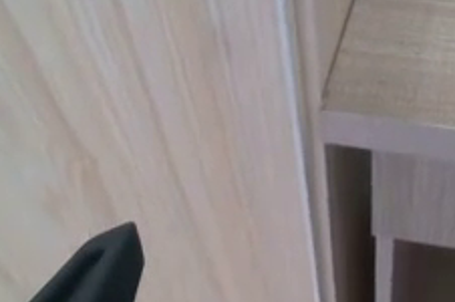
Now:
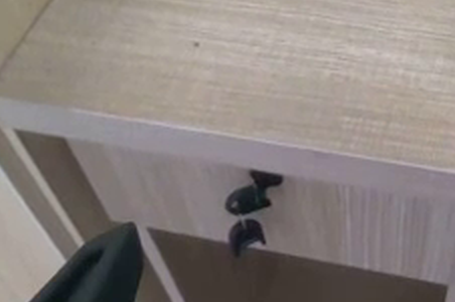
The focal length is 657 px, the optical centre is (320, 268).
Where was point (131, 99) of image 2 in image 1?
out of view
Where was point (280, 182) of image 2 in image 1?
out of view
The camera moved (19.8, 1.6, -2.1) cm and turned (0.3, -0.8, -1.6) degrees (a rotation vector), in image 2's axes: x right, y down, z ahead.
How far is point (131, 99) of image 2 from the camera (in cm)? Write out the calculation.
Same point in image 1: out of view, so can't triangulate
Depth ≈ 36.1 cm
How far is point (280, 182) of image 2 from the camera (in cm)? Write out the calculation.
Same point in image 1: out of view, so can't triangulate
Depth ≈ 38.5 cm
